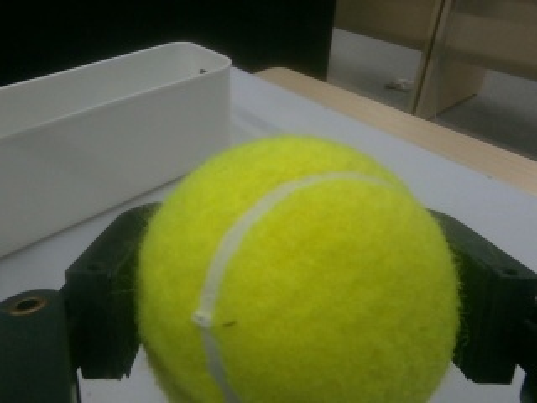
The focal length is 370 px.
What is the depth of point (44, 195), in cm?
27.3
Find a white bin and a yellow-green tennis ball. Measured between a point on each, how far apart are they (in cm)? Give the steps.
White bin: pixel (103, 128), depth ≈ 27.4 cm
Yellow-green tennis ball: pixel (299, 281), depth ≈ 5.5 cm
Gap across the image ≈ 13.5 cm
Depth gap = 27.4 − 5.5 = 21.9 cm
Distance = √(gap across the image² + depth gap²) = √(13.5² + 21.9²) = 25.7 cm
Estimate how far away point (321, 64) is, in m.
1.398
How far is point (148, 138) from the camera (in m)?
0.304
